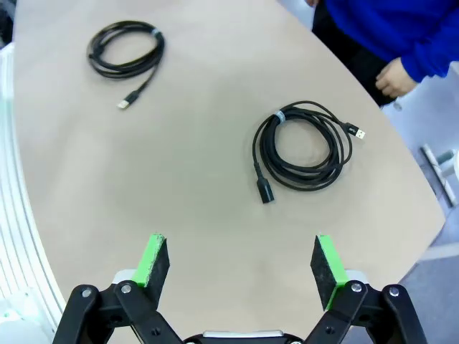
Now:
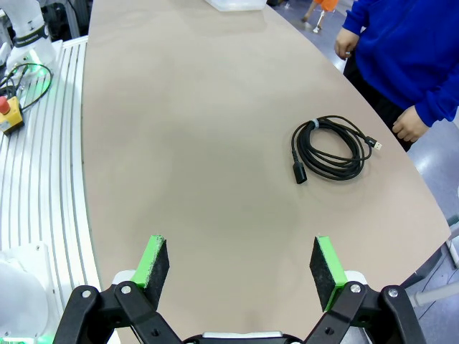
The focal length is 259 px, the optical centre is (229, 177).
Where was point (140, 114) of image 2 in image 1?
[75, 147]
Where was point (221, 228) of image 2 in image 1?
[184, 276]
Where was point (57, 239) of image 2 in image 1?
[40, 281]
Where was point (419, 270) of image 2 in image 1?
hidden
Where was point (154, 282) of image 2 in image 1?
on the gripper
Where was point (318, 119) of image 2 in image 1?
[282, 110]
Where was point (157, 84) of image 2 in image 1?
[88, 101]
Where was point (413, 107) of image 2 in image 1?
[399, 59]
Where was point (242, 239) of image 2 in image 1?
[208, 283]
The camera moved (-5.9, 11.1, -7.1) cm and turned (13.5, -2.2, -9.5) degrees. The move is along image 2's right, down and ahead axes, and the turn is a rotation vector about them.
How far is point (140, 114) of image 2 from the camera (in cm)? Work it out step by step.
In image 1: (75, 147)
Lens distortion: too large to triangulate
Estimated depth ~ 42.6 cm
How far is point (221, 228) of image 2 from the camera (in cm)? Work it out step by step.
In image 1: (184, 276)
Lens distortion: too large to triangulate
Estimated depth ~ 33.9 cm
